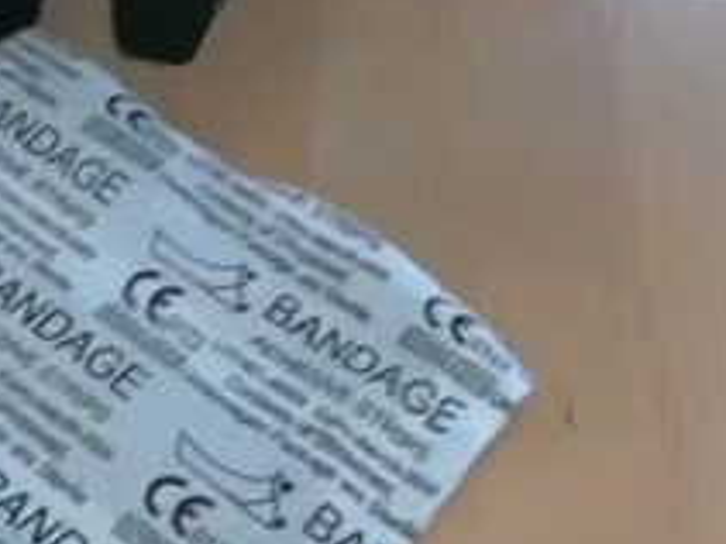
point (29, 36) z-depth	0.17 m
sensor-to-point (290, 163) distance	0.17 m
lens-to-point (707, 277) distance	0.17 m
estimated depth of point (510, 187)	0.17 m
